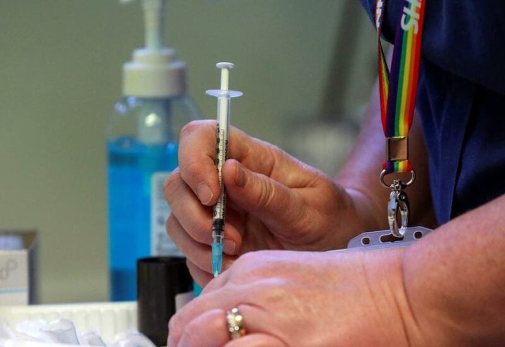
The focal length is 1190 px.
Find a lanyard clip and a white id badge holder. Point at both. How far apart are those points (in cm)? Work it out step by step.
Lanyard clip: at (398, 206), depth ≈ 70.0 cm
White id badge holder: at (387, 239), depth ≈ 68.7 cm
Difference across the image ≈ 2.0 cm
Depth difference = 70.0 - 68.7 = 1.3 cm
Straight-line distance = sqrt(difference across the image^2 + depth difference^2) = sqrt(2.0^2 + 1.3^2) = 2.4 cm
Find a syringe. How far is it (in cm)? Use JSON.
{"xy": [221, 157], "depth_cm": 73.8}
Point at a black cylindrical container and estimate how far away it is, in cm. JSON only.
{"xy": [160, 294], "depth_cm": 82.5}
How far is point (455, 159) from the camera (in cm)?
71.6
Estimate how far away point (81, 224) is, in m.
1.135
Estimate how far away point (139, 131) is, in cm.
101.5
